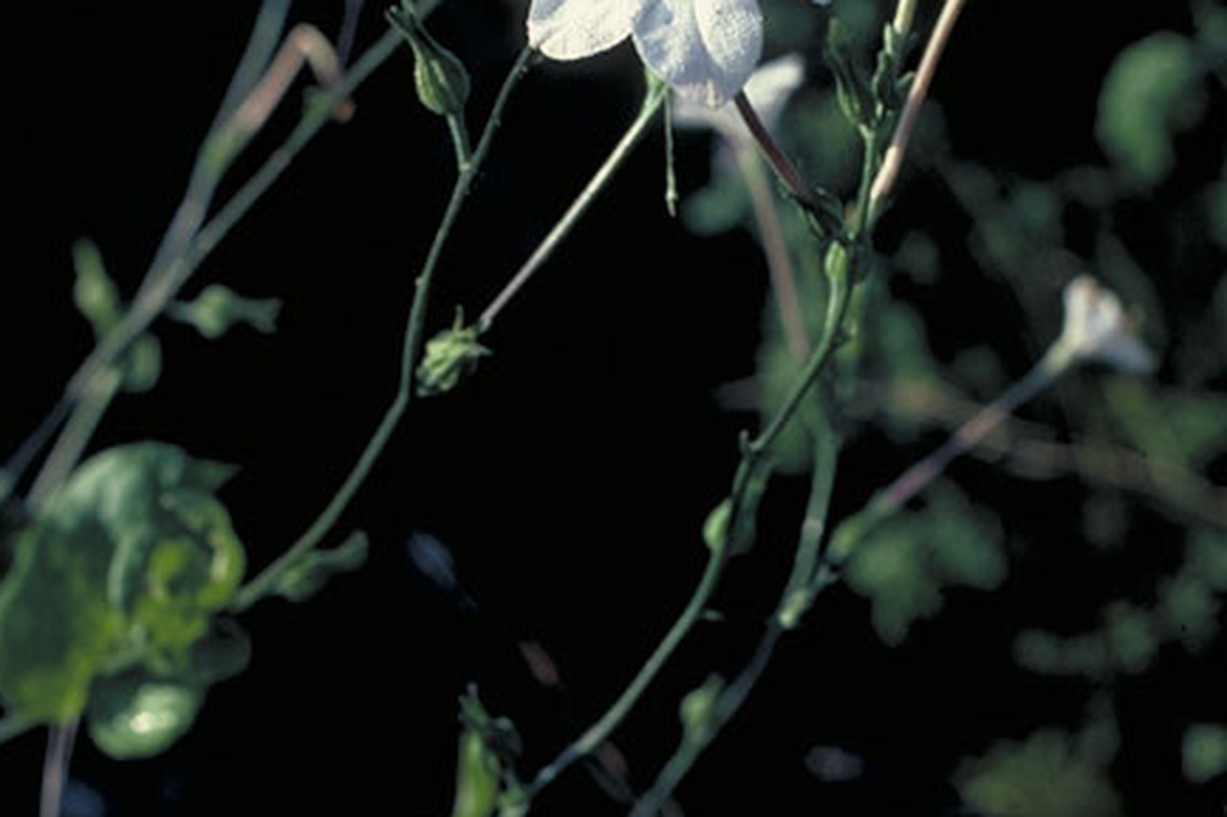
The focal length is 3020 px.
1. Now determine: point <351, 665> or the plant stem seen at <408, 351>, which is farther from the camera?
Point <351, 665>.
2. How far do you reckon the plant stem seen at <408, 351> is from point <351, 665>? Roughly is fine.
Approximately 21 cm.
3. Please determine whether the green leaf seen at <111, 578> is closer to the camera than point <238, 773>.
Yes.
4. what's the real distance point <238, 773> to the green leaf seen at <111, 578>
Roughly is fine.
Approximately 12 cm.
